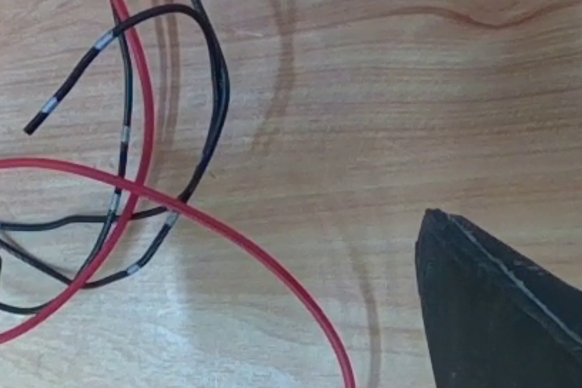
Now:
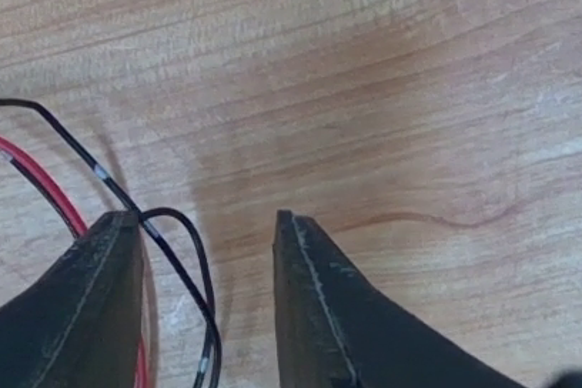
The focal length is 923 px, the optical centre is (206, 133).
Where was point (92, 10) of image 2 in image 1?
out of view
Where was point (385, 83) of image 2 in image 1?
out of view
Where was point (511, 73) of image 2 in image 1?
out of view
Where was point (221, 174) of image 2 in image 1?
out of view
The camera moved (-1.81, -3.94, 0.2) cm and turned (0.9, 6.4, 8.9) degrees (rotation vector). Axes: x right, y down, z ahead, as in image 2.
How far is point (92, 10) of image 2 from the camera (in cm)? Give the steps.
Same point in image 1: out of view, so can't triangulate
Depth ≈ 17.6 cm
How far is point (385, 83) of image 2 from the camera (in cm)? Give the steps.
Same point in image 1: out of view, so can't triangulate
Depth ≈ 16.6 cm
